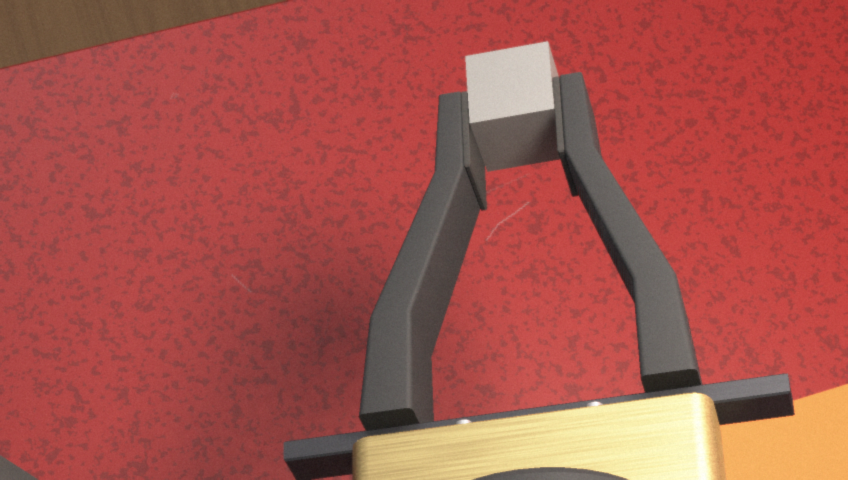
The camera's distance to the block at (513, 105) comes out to 646 millimetres.
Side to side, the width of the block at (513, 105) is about 24 millimetres.
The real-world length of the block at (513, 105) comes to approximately 33 millimetres.
